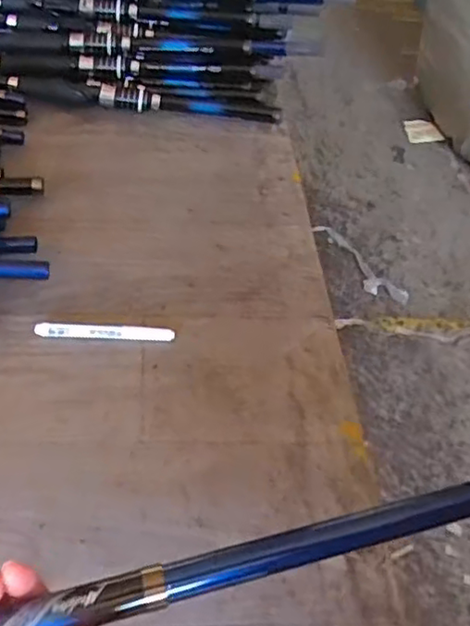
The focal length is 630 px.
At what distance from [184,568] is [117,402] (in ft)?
0.699

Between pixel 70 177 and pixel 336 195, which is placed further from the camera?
pixel 336 195

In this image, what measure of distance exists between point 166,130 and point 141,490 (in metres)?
0.442

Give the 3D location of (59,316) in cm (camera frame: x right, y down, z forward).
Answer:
(-16.0, 0.3, 57.2)

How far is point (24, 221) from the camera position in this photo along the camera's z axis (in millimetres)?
621

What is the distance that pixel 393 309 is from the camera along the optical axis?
1.671 meters

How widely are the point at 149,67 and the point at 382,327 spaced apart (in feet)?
3.409

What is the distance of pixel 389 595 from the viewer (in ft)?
1.576

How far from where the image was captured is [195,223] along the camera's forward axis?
656 millimetres

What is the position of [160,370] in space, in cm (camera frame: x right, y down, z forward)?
(-6.5, 4.8, 55.2)

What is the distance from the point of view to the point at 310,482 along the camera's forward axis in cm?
50.6

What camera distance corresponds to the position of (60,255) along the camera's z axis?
0.605 metres

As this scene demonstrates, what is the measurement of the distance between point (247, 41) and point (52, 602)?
66.7cm

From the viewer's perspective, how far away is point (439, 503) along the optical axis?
36.8 cm

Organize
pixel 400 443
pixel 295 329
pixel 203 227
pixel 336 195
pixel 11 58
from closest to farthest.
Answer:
pixel 295 329 → pixel 203 227 → pixel 11 58 → pixel 400 443 → pixel 336 195

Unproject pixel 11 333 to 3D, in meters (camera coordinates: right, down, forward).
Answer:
(-0.199, 0.017, 0.555)

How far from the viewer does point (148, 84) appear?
767 mm

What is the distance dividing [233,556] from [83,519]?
0.543 ft

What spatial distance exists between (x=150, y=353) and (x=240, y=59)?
42.4cm

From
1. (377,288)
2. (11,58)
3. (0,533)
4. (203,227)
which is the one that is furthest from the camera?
(377,288)

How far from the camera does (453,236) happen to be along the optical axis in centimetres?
185.4

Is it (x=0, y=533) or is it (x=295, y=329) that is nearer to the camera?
(x=0, y=533)

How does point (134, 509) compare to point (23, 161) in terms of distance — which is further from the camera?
point (23, 161)
